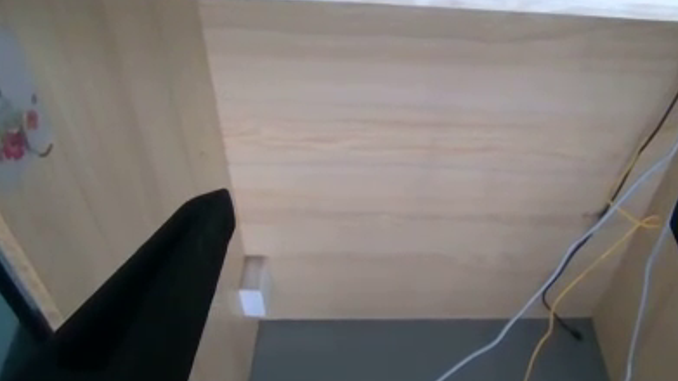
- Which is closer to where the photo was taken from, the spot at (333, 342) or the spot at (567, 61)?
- the spot at (567, 61)
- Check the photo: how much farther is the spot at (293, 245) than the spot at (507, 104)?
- 19.1 centimeters
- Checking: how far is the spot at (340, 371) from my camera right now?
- 112.4 centimeters
